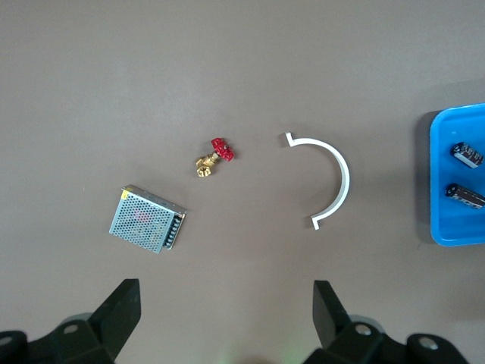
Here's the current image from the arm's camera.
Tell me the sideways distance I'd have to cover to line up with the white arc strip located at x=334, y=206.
7.2 inches right
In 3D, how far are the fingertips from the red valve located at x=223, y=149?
approx. 15.4 inches
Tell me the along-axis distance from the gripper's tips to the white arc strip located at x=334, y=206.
approx. 15.9 inches
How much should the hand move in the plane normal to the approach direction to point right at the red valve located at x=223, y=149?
1.2 inches left, 3.7 inches up
